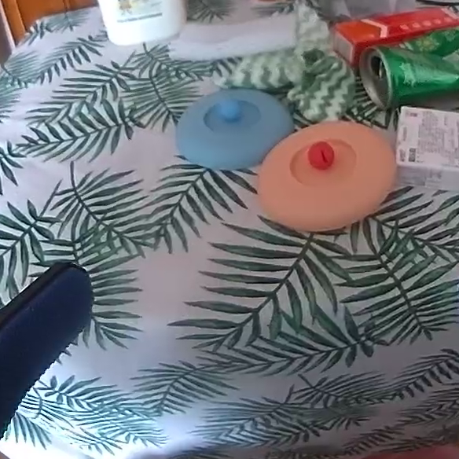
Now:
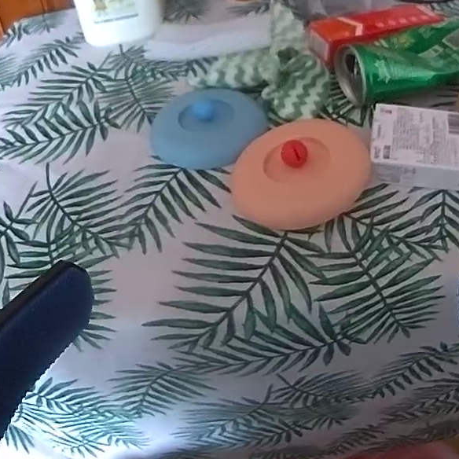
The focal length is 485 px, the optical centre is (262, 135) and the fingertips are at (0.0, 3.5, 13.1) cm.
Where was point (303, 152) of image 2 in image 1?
[329, 154]
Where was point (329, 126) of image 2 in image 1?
[355, 129]
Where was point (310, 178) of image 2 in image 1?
[336, 180]
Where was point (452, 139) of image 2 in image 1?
out of view
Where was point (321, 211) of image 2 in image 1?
[347, 213]
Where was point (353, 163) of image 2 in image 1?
[379, 165]
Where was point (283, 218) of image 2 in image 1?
[309, 220]
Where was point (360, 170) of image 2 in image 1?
[386, 172]
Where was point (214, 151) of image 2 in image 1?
[240, 152]
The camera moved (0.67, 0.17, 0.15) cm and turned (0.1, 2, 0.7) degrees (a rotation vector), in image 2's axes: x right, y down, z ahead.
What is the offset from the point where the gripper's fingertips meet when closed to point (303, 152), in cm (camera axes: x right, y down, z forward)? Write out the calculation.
In image 1: (329, 154)
Lens distortion: small
With the camera's turn undone = (329, 154) rotated by (-0.1, -2, -0.7) degrees = (312, 154)
Parallax in x = 312 - 303 = 9 px, too small to triangulate
Estimated depth: about 33.1 cm
Right of the camera = (x - centre x) * depth / focal length = (303 - 262) * 33.1 / 485 = 2.8 cm
Down from the camera = (y - centre y) * depth / focal length = (152 - 135) * 33.1 / 485 = 1.2 cm
From the fingertips = (right, down, depth) - fingertips = (2.8, 1.2, 33.1) - (0.0, 3.5, 13.1) = (2.8, -2.3, 20.0) cm
Would the fingertips close on that exact spot? no
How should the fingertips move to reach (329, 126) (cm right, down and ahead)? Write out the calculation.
In image 1: (355, 129)
Lens distortion: small
With the camera's turn undone = (355, 129) rotated by (-0.1, -2, -0.7) degrees = (337, 129)
Parallax in x = 337 - 329 = 8 px, too small to triangulate
Estimated depth: about 35.4 cm
Right of the camera = (x - centre x) * depth / focal length = (329 - 262) * 35.4 / 485 = 4.9 cm
Down from the camera = (y - centre y) * depth / focal length = (126 - 135) * 35.4 / 485 = -0.7 cm
From the fingertips = (right, down, depth) - fingertips = (4.9, -0.7, 35.4) - (0.0, 3.5, 13.1) = (4.9, -4.2, 22.3) cm
Would the fingertips close on that exact spot? no
